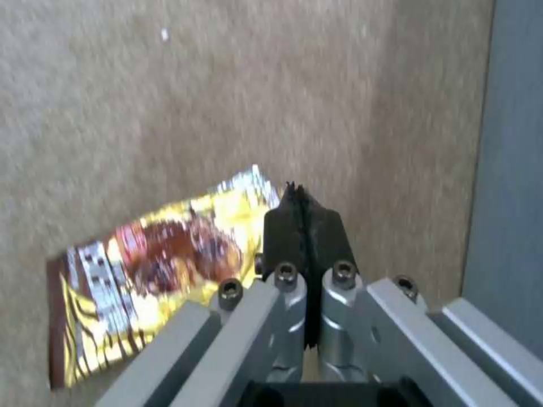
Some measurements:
<question>Locate a gold-brown wrapper with one point.</question>
<answer>(x=153, y=271)</answer>
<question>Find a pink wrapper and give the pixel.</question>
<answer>not in frame</answer>
